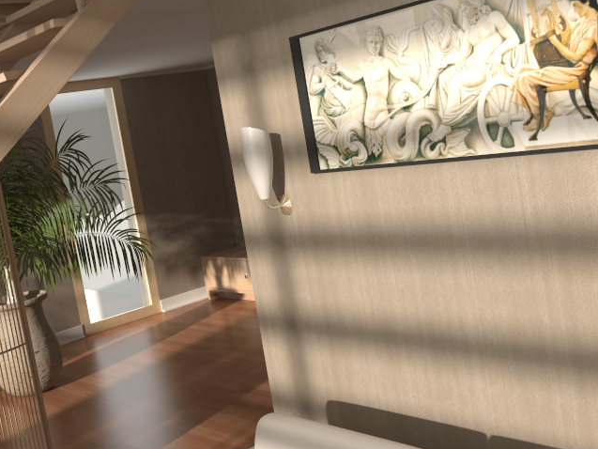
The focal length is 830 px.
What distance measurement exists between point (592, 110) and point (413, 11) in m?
0.64

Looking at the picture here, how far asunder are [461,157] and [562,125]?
0.34m

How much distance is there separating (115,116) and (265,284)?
17.1ft

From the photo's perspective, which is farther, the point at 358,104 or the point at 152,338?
the point at 152,338

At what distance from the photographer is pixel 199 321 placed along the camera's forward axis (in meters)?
7.71

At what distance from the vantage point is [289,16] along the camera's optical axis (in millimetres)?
2930

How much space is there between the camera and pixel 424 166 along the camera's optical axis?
263cm

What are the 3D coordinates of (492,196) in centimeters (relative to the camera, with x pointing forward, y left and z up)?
(247, -56, 8)

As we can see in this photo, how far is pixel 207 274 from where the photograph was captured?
8574 mm

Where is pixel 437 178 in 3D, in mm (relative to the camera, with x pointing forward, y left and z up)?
(2600, -429, 144)

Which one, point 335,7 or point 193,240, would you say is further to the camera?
point 193,240

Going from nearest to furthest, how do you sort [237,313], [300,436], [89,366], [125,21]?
[300,436]
[125,21]
[89,366]
[237,313]

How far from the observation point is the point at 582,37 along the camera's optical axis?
2.15 metres

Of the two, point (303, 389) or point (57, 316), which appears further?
point (57, 316)

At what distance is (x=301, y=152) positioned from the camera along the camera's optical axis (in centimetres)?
303

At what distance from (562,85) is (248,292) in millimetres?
6110

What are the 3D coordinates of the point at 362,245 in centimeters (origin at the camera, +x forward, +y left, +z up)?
(290, -22, -7)

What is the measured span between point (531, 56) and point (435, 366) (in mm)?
1063

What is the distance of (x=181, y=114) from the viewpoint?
8604 millimetres

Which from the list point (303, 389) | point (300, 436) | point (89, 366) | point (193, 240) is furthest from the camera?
point (193, 240)

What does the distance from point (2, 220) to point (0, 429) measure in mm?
2187

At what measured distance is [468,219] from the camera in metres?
2.55

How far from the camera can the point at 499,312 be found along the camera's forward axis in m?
2.54
